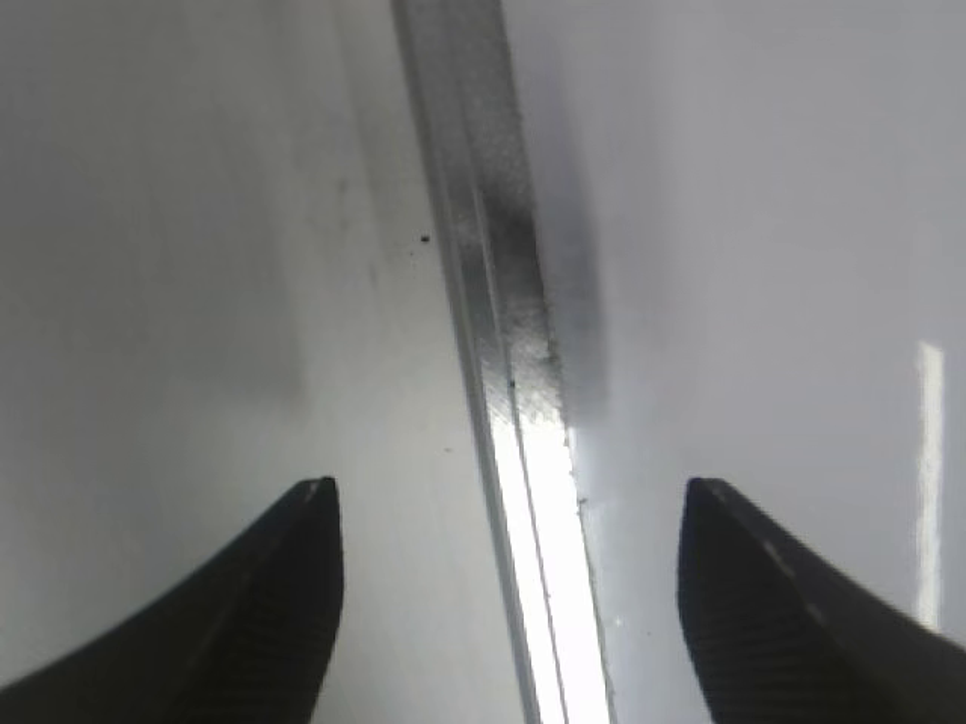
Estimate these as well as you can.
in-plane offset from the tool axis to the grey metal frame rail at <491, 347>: Left: 0.00 m / up: 0.01 m.
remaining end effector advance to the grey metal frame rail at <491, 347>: 0.05 m.
